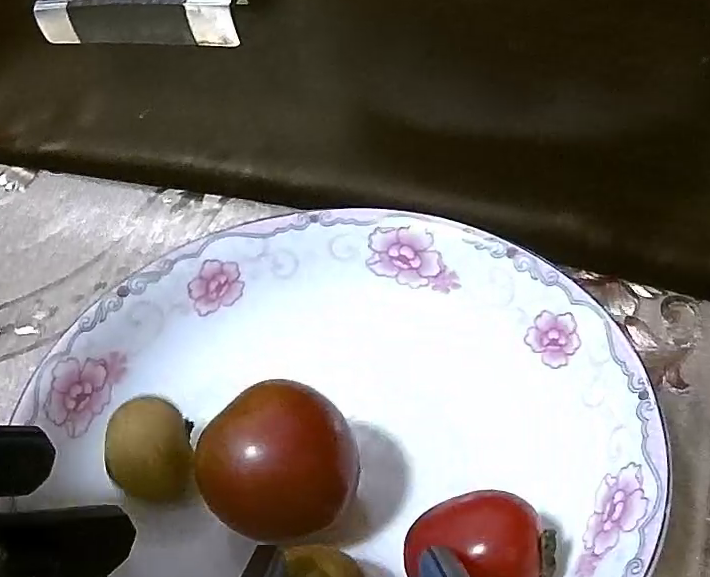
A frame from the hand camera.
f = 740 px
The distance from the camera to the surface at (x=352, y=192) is 0.291 m.
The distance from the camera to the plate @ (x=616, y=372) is 0.197 m.
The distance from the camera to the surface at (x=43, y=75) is 0.305 m.
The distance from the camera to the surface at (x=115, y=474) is 0.193 m.
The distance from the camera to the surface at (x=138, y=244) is 0.298 m.
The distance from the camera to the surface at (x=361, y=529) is 0.196 m.
